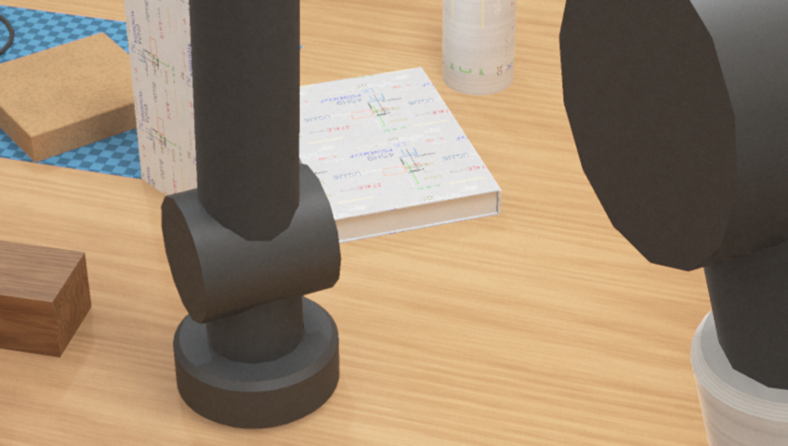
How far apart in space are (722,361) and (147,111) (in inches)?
31.87

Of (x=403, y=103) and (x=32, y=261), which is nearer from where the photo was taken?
(x=32, y=261)

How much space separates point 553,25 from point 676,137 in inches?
41.54

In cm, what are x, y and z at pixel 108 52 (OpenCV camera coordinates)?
(-21.4, -12.8, 135.0)

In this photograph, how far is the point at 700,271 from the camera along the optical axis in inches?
45.50

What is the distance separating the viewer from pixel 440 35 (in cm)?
141.5

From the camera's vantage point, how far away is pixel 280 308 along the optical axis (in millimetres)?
1011

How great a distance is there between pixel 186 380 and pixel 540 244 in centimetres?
27.3

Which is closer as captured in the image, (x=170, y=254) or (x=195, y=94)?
(x=195, y=94)

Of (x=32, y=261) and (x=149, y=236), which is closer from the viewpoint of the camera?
(x=32, y=261)

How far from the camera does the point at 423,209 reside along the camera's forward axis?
119.1cm

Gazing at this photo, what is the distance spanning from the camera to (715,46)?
361 millimetres

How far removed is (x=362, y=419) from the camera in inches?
40.91

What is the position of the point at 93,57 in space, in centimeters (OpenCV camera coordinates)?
(-22.4, -12.4, 134.4)

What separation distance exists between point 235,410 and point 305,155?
0.26 meters

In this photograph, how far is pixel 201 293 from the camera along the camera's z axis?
38.54 inches

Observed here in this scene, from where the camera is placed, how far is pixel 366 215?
1.18m
